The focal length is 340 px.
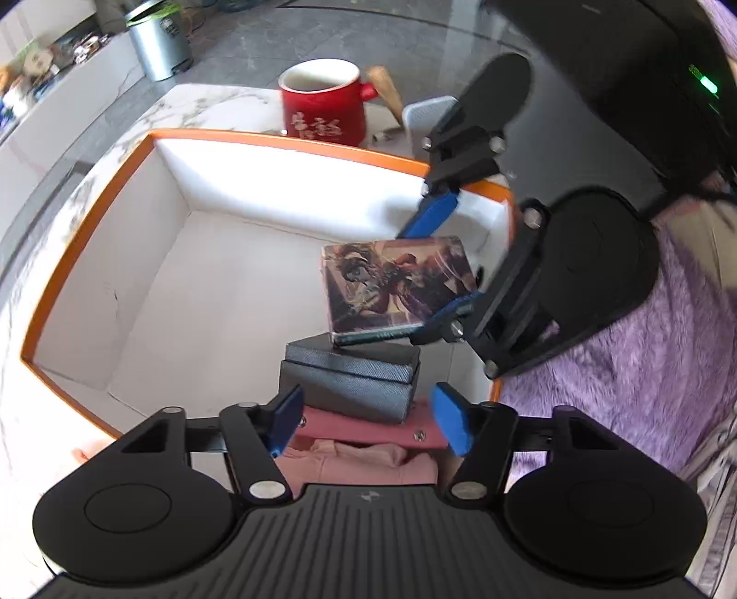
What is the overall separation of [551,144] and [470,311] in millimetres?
73

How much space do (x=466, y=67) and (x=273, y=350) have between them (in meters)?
1.475

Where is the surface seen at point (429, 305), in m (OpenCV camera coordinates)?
(0.028, -0.001, 0.159)

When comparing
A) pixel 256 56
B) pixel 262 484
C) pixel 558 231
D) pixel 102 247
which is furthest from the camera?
pixel 256 56

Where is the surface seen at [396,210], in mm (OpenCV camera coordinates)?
(18, -65, 226)

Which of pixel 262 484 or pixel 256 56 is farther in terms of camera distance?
pixel 256 56

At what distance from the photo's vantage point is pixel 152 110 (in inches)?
15.02

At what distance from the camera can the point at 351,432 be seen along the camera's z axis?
14.5cm

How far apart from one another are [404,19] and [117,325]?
201.1cm

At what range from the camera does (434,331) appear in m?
0.153

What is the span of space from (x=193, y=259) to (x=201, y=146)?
102mm

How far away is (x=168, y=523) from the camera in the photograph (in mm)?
45

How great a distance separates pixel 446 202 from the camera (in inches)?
6.49

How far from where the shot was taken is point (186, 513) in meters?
0.048

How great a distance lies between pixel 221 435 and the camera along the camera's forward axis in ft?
0.281

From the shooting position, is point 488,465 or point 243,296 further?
point 243,296

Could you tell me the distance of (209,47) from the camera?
4.070 feet
